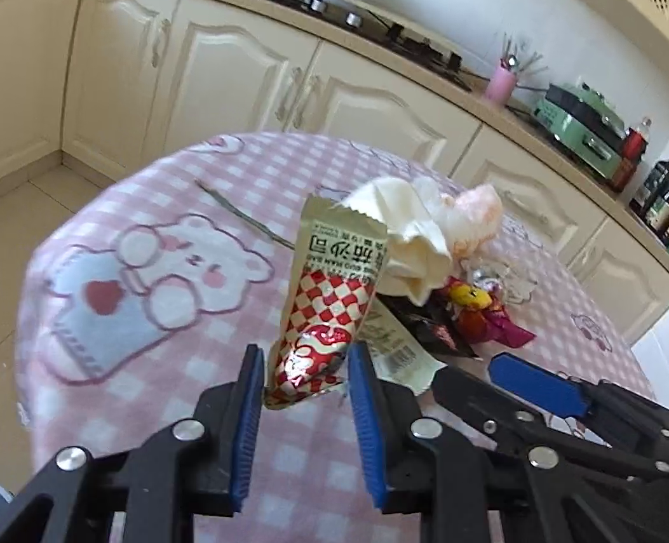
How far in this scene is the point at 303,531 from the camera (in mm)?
125

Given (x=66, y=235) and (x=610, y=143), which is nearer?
(x=66, y=235)

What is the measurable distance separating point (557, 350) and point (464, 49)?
48.02 inches

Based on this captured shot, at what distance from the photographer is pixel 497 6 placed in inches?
40.60

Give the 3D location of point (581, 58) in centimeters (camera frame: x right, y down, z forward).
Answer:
(89.8, -73.7, 103.6)

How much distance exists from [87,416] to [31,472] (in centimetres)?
75.2

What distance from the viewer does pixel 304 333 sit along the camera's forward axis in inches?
5.10

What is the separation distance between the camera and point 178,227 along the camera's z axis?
0.22 meters

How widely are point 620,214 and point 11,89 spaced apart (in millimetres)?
1710

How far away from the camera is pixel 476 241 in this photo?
1.021ft

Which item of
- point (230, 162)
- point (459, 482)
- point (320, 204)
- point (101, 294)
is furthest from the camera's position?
point (230, 162)

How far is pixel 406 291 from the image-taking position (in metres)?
0.22

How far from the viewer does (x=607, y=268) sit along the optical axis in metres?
0.87

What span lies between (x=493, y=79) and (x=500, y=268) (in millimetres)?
1025

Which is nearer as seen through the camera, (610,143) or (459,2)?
(610,143)

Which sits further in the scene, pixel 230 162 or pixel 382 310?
pixel 230 162

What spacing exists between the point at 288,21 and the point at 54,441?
903 mm

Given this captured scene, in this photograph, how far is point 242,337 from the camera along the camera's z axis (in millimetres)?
182

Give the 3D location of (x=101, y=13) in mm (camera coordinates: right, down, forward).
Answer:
(-677, -769, 818)

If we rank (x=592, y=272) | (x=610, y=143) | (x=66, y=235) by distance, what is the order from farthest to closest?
(x=592, y=272) > (x=610, y=143) > (x=66, y=235)

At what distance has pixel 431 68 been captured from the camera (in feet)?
2.75

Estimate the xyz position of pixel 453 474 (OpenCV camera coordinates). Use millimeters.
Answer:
(24, 39, 67)

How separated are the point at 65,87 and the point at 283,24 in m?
0.82
